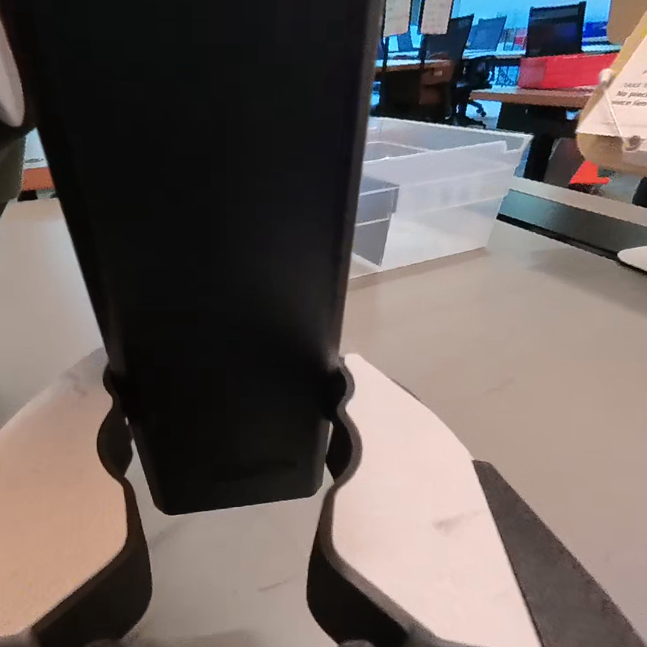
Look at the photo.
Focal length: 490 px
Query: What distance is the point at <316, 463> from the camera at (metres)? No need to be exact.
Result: 0.13 m.
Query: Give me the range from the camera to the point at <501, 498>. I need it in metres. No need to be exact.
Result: 0.09 m.
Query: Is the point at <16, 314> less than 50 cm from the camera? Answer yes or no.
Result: Yes.
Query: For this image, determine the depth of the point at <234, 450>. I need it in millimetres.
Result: 114 mm.
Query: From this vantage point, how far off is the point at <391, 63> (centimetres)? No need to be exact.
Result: 348 cm.
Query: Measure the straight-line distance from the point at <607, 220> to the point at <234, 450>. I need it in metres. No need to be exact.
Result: 0.64 m.
